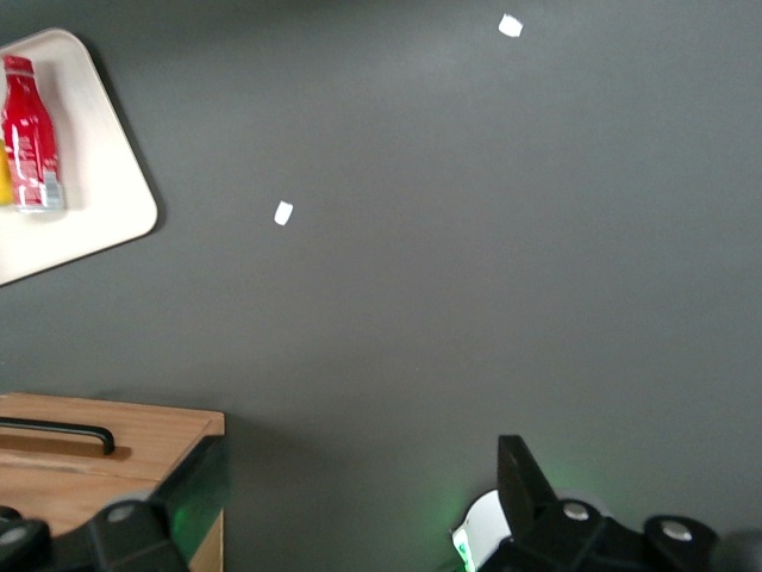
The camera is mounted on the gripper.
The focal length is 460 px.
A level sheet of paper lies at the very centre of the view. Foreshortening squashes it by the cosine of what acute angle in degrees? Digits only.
12
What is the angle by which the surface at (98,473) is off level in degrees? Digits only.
89
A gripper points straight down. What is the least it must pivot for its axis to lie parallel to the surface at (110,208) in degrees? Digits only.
90
